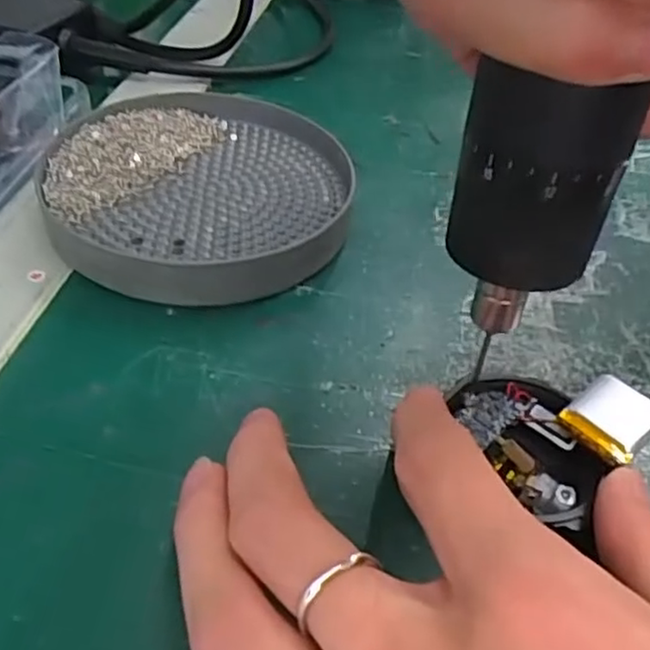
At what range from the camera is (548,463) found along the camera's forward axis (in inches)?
7.34

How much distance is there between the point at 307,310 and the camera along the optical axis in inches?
9.06

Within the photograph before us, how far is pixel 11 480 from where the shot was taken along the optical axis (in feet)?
0.571

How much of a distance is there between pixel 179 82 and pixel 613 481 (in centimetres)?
27.6

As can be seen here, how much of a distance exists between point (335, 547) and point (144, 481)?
0.072 metres

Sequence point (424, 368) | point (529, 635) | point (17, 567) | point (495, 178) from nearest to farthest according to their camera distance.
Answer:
point (529, 635), point (495, 178), point (17, 567), point (424, 368)

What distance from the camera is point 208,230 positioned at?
0.798 ft

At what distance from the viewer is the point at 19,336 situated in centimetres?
20.9

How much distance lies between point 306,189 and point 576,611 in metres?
0.199

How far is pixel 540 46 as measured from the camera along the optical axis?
0.367 ft

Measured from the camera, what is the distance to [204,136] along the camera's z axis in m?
0.286

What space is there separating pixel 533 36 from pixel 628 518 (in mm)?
109

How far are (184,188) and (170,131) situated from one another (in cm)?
3.6

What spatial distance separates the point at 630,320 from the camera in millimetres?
237

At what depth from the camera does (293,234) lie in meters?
0.247

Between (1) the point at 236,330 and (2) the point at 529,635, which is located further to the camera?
(1) the point at 236,330

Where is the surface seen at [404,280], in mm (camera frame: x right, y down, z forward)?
(29, -16, 246)

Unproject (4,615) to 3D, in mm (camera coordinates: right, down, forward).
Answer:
(-72, 65, 150)

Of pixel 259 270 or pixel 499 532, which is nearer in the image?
pixel 499 532

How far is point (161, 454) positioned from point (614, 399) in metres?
0.126

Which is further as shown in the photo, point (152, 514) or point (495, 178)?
point (152, 514)

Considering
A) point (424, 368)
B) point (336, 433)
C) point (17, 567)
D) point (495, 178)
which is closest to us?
point (495, 178)

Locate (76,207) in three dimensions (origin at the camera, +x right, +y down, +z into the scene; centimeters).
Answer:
(-8.9, -4.2, 24.2)
